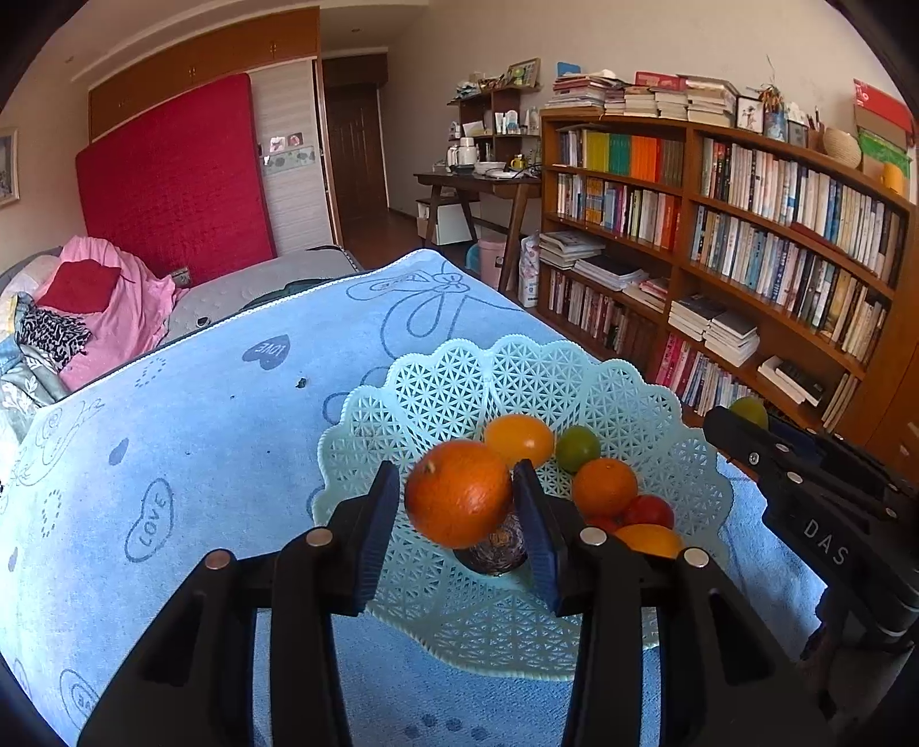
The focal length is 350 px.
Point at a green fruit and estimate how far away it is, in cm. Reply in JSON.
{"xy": [579, 445], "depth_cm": 20.7}
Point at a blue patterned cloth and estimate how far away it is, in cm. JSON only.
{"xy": [189, 452], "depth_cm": 24.5}
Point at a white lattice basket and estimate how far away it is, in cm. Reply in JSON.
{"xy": [480, 623], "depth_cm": 12.7}
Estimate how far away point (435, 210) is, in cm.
253.4
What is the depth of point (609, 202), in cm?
130.6
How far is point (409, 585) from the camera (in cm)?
13.7
